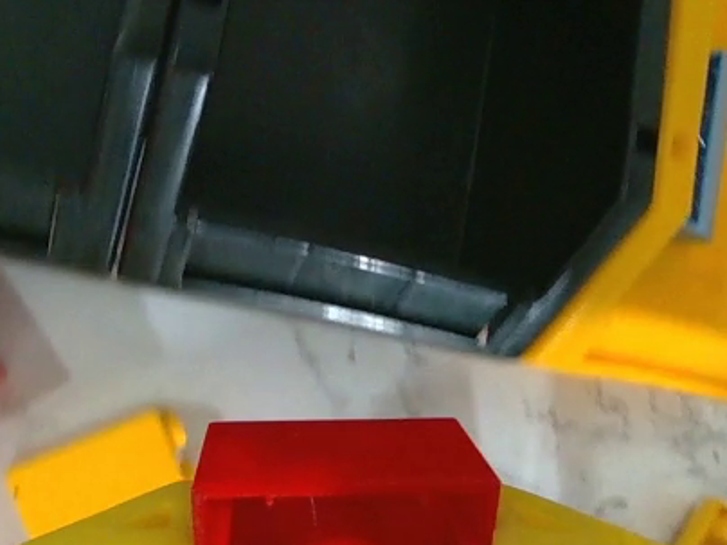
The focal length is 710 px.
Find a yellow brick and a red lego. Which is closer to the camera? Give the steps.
Yellow brick: pixel (105, 470), depth: about 17.3 cm
Red lego: pixel (344, 533), depth: about 7.4 cm
Compare the depths: 7.4 < 17.3
Answer: red lego
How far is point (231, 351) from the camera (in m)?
0.22
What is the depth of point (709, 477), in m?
0.28
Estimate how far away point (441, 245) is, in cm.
23.7
